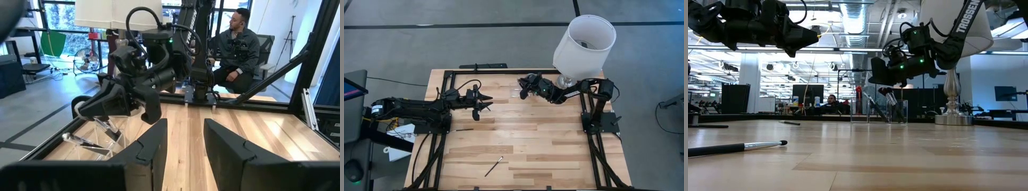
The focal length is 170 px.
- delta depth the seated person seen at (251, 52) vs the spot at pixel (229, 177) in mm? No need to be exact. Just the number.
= 1889
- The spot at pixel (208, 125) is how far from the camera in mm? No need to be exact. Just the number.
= 96
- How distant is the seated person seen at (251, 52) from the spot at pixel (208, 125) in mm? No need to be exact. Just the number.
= 2141
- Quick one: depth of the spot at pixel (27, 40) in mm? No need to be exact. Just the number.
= 3602
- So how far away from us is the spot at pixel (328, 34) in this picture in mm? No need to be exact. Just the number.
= 557
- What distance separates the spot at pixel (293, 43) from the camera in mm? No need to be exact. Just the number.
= 3594
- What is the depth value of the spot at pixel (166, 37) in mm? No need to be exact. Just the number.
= 342
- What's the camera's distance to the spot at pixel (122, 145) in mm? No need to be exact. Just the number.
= 405
